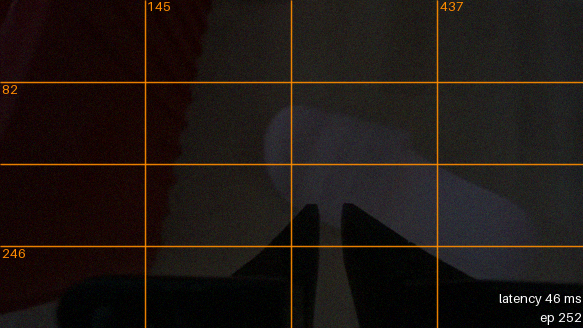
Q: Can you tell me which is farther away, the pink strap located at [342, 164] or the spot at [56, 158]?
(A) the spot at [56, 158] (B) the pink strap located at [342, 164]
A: (B)
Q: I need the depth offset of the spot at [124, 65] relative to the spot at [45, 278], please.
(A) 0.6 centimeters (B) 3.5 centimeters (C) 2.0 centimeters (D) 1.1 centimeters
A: (B)
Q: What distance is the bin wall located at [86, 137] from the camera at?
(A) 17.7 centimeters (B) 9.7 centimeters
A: (A)
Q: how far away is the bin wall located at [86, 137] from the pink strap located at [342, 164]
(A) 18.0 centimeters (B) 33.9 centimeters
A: (A)
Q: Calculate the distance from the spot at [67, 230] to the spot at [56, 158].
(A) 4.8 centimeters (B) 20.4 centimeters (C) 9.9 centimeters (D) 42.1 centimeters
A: (A)
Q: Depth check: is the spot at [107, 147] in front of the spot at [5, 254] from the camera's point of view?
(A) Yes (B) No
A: (B)
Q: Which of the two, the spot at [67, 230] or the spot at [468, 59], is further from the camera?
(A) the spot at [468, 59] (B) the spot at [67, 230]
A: (A)
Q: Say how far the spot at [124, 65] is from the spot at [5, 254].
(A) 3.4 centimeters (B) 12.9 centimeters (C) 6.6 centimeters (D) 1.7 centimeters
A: (B)
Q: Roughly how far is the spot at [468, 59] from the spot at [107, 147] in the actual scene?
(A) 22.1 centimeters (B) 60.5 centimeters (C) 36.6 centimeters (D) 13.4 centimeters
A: (C)
